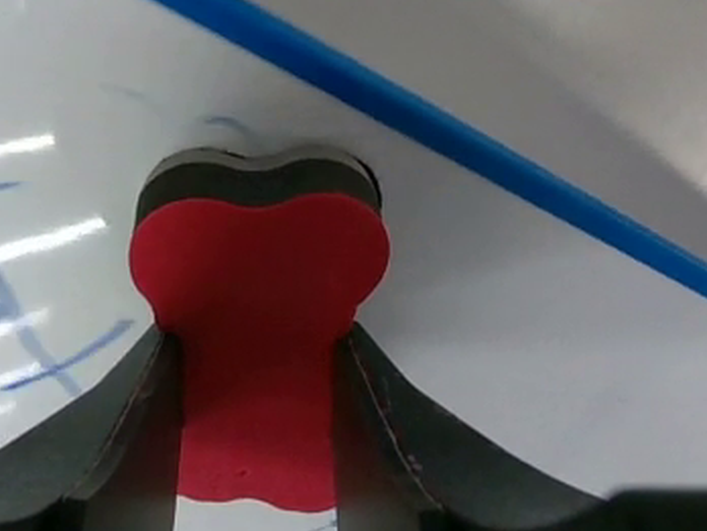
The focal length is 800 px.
Input: Say the depth of the point at (86, 21). No need to be exact.
Output: 0.11 meters
Input: The point at (447, 418) is it farther from camera than the point at (9, 273)? (Y/N)
Output: N
Input: hey which is further back, the point at (462, 334) or the point at (701, 210)
Output: The point at (701, 210)
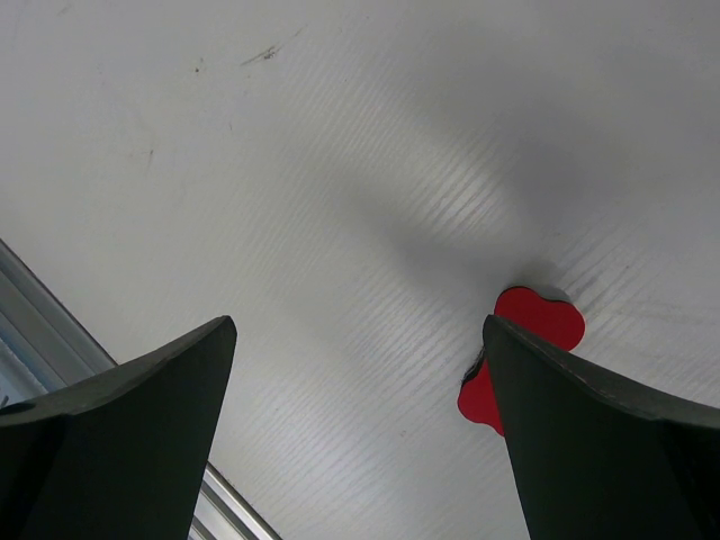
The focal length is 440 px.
Input: Say the depth of the point at (289, 316). No need to be exact.
Output: 0.26 meters
Input: The point at (415, 117) is it farther from camera than the point at (1, 151)? (Y/N)
Output: N
Input: hey which is further back, the point at (367, 164) or the point at (48, 73)
Output: The point at (48, 73)
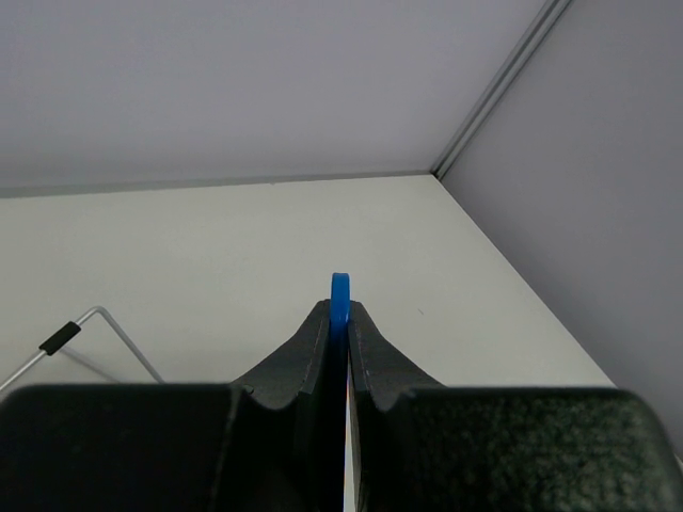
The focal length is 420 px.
Input: Say the depth of the point at (138, 28). No need to be exact.
Output: 0.44 meters
Input: hey which is further back, the point at (377, 186) or the point at (237, 179)
Output: The point at (377, 186)
